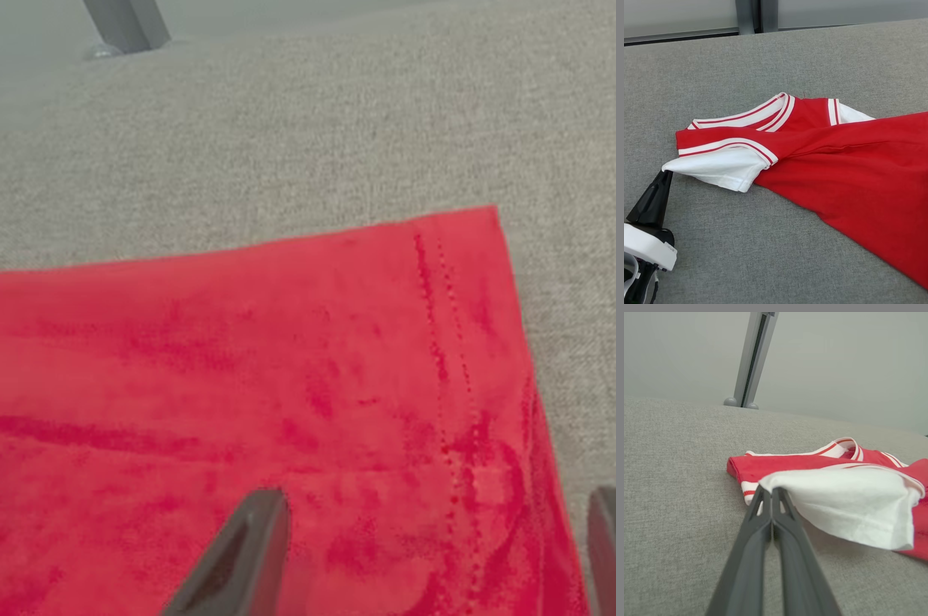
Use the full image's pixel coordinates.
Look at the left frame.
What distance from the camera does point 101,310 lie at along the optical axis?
16.0 centimetres

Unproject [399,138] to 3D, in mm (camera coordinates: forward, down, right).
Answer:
(209, -45, 25)

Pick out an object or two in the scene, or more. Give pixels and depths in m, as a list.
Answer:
- stitched hem (465,504): 0.115 m

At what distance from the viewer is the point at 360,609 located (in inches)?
4.22

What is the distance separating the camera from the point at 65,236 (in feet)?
0.68

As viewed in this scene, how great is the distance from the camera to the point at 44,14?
0.64m

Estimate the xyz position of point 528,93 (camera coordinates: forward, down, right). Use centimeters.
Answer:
(21.4, -6.0, 6.2)

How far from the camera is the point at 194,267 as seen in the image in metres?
0.16

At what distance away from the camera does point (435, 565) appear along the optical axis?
0.358 ft

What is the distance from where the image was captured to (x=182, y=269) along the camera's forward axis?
160mm

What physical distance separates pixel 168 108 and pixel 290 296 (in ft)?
0.41

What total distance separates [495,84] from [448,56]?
2.8cm

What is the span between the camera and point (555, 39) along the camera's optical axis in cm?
23.7

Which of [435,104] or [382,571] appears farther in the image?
[435,104]

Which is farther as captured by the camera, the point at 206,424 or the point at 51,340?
the point at 51,340

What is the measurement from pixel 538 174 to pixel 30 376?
0.12 metres

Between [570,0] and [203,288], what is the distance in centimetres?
17.9

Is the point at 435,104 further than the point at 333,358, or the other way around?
the point at 435,104
